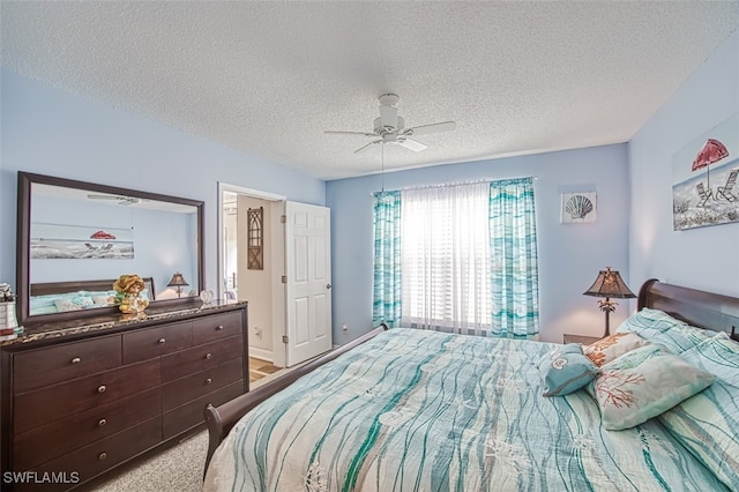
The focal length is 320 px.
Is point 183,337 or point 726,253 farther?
point 183,337

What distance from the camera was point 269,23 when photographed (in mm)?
1573

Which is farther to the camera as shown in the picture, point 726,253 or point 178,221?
point 178,221

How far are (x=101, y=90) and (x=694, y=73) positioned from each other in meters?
3.87

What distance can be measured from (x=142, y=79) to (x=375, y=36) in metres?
1.54

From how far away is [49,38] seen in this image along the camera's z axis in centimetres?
168

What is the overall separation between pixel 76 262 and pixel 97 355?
0.75 metres

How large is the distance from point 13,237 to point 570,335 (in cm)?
462

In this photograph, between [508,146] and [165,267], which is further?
[508,146]

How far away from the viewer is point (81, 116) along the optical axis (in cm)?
230

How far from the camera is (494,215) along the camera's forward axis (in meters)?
3.80

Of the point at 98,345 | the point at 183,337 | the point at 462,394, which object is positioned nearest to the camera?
the point at 462,394

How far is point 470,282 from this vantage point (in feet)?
13.0

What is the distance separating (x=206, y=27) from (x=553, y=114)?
2.55 meters

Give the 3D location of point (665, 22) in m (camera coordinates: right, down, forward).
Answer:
(1.45, -1.09, 1.58)

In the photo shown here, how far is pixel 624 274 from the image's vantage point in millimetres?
3355

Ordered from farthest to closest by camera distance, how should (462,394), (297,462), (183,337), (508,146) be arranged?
(508,146), (183,337), (462,394), (297,462)

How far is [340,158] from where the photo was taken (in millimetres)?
3799

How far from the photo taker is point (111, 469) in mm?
2047

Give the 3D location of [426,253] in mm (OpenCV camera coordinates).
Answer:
(740, 97, 4191)

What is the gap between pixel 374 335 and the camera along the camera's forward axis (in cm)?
278

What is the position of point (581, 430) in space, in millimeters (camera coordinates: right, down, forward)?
(855, 743, 1306)

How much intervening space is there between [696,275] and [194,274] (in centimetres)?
383
